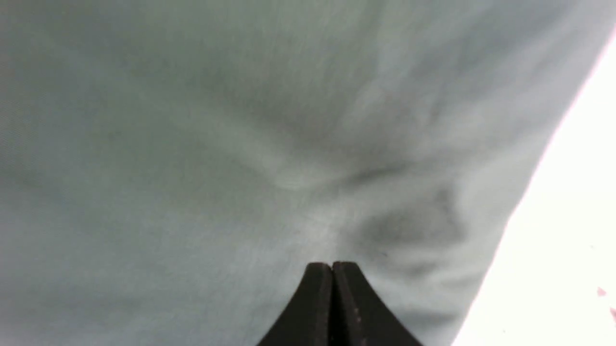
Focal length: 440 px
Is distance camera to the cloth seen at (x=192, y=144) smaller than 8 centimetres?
No.
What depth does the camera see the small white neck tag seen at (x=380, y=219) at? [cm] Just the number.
Not visible.
